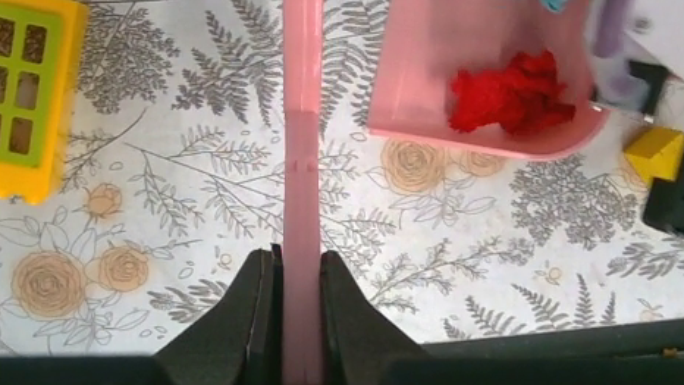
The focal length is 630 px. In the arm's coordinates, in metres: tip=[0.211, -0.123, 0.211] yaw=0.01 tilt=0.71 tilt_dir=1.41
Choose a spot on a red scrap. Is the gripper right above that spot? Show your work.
Red scrap: at (507, 97)
Where the gripper would land: (300, 256)
Error right in the image ≈ 0.139 m
Error up in the image ≈ 0.029 m
Image right, in the arm's axes = (cos(yaw), sin(yaw)) = (cos(0.01), sin(0.01)) = (1.000, 0.010)
Image up, in the arm's axes = (-sin(yaw), cos(yaw)) = (-0.010, 1.000)
Move = error right * image right + error up * image up = 0.139 * (1.000, 0.010) + 0.029 * (-0.010, 1.000) = (0.139, 0.030) m
New position = tip + move = (0.211, -0.123) + (0.139, 0.030) = (0.350, -0.093) m
Length of the move = sqrt(0.139^2 + 0.030^2) = 0.142 m
Lined up (within 0.02 m)? 0.142 >= 0.02, so no
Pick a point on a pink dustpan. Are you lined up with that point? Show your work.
Pink dustpan: at (455, 30)
Where the gripper would land: (300, 256)
Error right in the image ≈ 0.114 m
Error up in the image ≈ 0.065 m
Image right, in the arm's axes = (cos(yaw), sin(yaw)) = (cos(0.01), sin(0.01)) = (1.000, 0.010)
Image up, in the arm's axes = (-sin(yaw), cos(yaw)) = (-0.010, 1.000)
Move = error right * image right + error up * image up = 0.114 * (1.000, 0.010) + 0.065 * (-0.010, 1.000) = (0.113, 0.066) m
New position = tip + move = (0.211, -0.123) + (0.113, 0.066) = (0.324, -0.057) m
Length of the move = sqrt(0.113^2 + 0.066^2) = 0.131 m
Lined up (within 0.02 m)? 0.131 >= 0.02, so no
